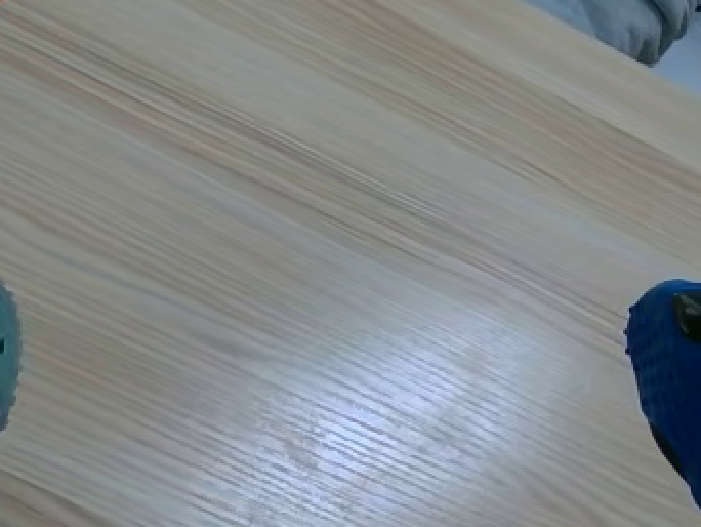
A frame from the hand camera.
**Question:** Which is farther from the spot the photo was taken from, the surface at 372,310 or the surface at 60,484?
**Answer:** My answer is the surface at 372,310.

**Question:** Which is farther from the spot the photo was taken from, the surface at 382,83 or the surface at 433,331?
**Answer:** My answer is the surface at 382,83.

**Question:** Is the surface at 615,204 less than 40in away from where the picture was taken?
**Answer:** Yes.

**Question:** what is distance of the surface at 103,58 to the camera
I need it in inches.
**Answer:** I'd estimate 15.3in.

